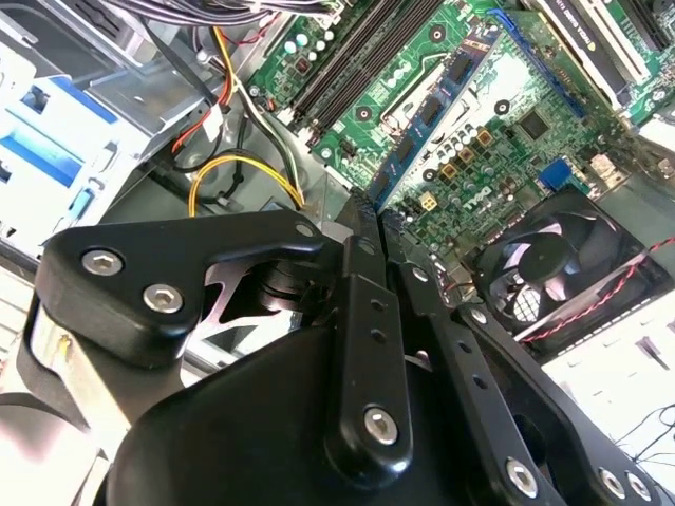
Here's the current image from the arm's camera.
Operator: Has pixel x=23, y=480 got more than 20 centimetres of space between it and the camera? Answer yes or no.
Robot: yes
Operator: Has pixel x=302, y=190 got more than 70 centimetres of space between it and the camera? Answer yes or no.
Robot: no
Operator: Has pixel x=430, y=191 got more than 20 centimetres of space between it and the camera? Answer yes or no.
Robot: yes
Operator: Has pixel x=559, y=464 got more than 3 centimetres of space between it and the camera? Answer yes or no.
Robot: yes
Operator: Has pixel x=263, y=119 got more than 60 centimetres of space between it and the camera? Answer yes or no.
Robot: no
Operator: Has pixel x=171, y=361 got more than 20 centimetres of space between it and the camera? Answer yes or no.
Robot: no
